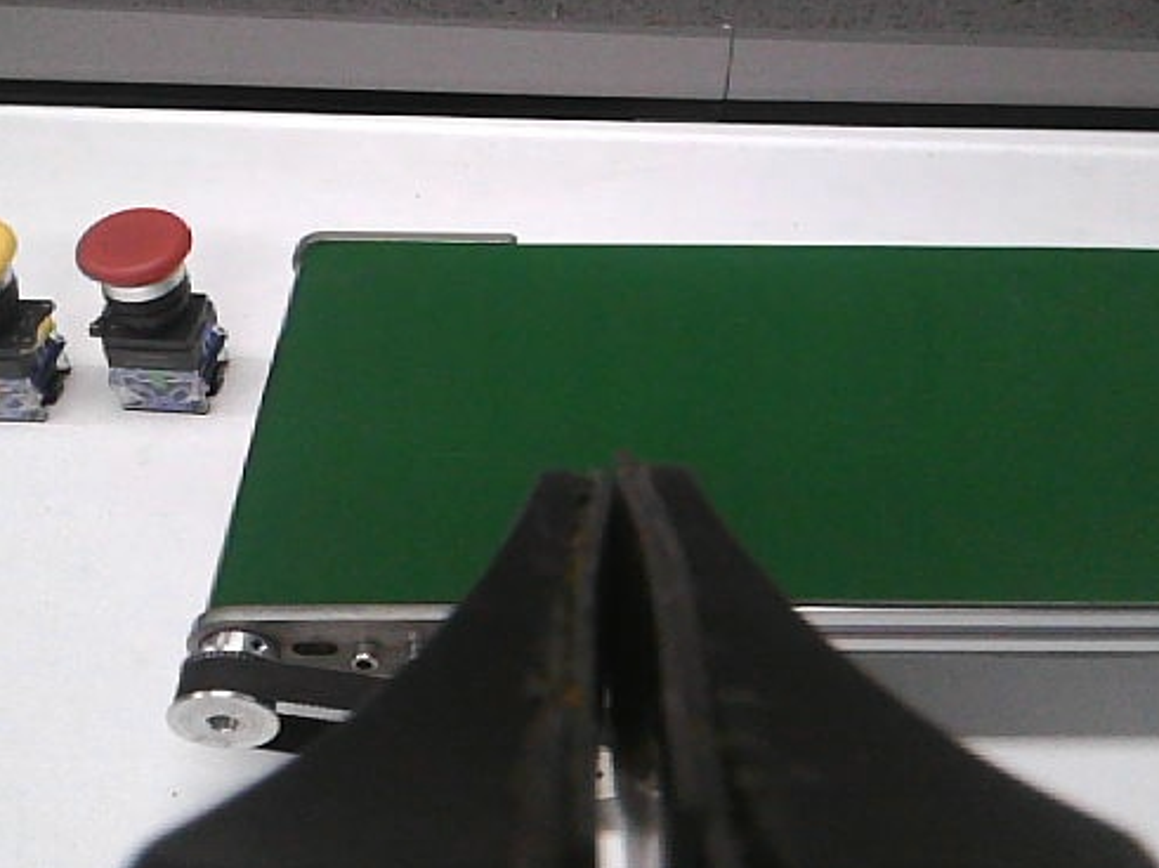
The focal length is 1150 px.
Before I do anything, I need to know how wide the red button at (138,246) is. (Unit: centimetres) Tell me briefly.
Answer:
About 3.7 centimetres, judging by the image.
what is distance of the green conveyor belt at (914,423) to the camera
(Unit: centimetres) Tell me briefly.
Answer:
36.7 centimetres or so.
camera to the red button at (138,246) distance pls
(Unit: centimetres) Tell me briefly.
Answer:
Somewhere near 40.5 centimetres.
